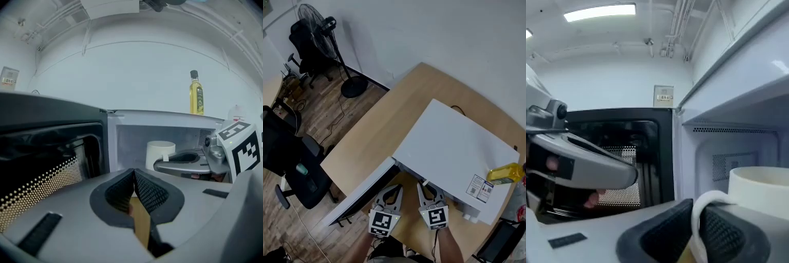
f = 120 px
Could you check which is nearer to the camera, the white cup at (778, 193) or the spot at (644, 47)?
The white cup at (778, 193).

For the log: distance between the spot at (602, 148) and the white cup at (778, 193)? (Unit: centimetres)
24.5 cm.

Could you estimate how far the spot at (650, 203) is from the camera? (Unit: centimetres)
19.9 cm.

